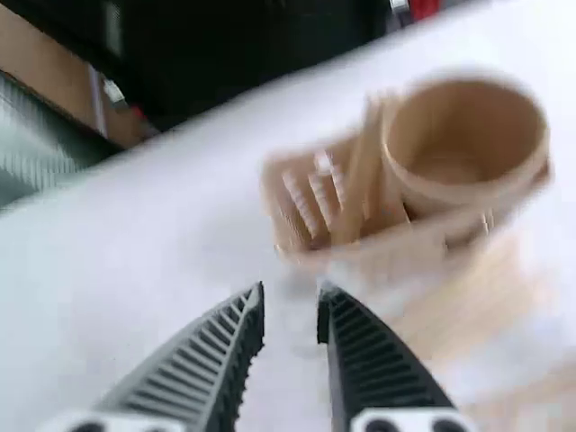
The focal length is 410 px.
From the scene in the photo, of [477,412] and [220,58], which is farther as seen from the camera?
[220,58]

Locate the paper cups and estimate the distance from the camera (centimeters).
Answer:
(463,136), 25.3 centimeters

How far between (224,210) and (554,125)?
0.318 meters

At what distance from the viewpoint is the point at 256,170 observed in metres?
0.426

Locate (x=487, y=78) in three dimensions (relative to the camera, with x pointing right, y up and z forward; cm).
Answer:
(10.2, 7.1, 20.9)

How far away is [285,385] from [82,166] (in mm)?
1061

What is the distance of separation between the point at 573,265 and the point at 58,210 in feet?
1.672

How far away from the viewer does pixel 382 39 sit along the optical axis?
2.397 feet

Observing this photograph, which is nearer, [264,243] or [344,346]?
[344,346]

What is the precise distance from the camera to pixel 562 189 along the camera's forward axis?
1.127ft

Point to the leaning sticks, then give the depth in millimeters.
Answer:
[362, 171], 253 millimeters

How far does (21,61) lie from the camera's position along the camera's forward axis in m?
0.978

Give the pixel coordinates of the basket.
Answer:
[378,247]

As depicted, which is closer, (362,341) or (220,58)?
(362,341)

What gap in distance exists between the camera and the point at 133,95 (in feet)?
2.154

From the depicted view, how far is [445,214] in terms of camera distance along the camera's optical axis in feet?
0.740

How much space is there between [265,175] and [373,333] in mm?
160

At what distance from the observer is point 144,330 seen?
1.261ft

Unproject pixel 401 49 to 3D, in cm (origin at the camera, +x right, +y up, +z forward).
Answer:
(12.5, 18.5, 44.8)

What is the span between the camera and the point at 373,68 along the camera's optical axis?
1.461 ft
